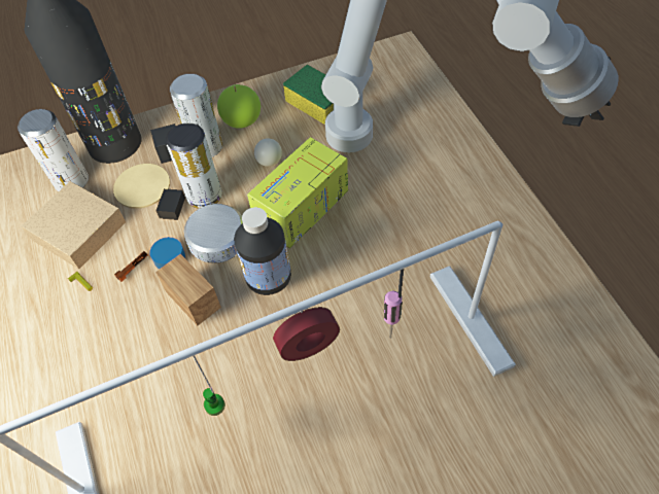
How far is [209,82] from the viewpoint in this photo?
8.129ft

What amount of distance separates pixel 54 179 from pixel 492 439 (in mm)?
717

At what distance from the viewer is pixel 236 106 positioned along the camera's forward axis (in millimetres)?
994

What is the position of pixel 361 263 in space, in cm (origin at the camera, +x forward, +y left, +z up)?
(88.8, -4.5, -2.4)

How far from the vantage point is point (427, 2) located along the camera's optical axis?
8.841ft

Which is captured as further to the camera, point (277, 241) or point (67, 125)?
point (67, 125)

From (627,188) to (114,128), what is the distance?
1.732m

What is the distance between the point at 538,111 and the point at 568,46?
1.717 m

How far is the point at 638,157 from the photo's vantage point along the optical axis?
85.37 inches

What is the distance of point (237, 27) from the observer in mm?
2661

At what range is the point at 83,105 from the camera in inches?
35.88

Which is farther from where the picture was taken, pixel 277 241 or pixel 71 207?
pixel 71 207

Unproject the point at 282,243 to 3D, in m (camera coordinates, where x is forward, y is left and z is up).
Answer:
(0.801, 0.059, 0.005)

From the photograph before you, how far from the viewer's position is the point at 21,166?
1020mm

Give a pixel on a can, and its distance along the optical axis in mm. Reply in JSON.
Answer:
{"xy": [197, 107], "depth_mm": 917}

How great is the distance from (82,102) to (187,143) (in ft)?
0.611

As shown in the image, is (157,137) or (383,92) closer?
(157,137)

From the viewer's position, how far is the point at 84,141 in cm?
98.5
